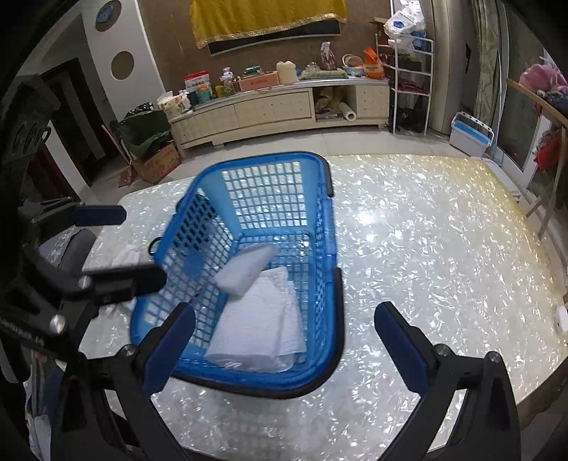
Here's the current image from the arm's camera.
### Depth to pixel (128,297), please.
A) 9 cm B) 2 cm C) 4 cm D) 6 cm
A) 9 cm

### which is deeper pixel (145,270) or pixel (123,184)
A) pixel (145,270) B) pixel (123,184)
B) pixel (123,184)

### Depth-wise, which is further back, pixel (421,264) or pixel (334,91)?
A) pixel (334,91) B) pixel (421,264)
A) pixel (334,91)

